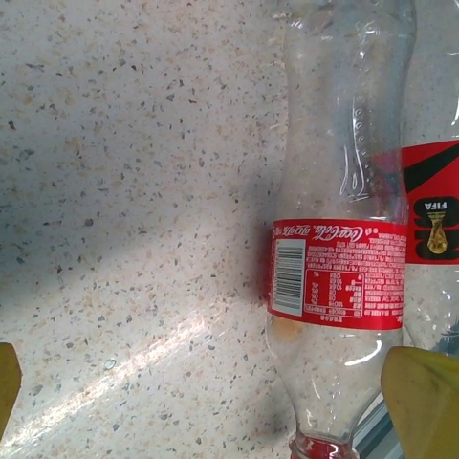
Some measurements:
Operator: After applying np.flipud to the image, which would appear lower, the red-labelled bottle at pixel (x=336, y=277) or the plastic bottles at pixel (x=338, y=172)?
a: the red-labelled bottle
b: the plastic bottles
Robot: b
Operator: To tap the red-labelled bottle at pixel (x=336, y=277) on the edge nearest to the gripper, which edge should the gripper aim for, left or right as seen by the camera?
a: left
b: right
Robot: a
